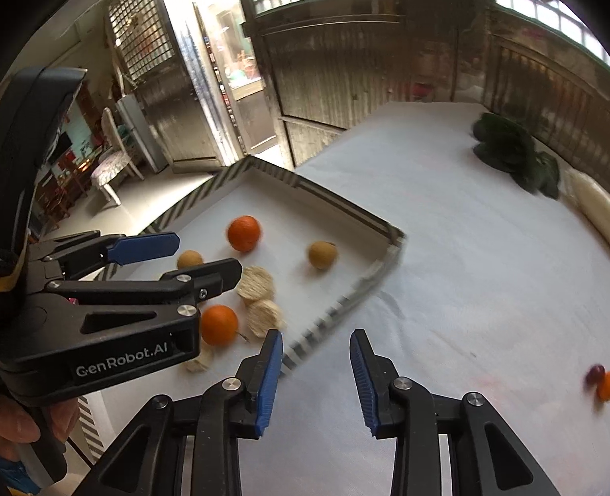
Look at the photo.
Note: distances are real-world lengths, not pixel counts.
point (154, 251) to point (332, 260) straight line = 5.5 in
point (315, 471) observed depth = 4.3 in
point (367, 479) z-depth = 4.0 in
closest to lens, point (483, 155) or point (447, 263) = Point (447, 263)
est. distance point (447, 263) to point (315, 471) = 7.7 in
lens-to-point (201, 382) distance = 6.3 in
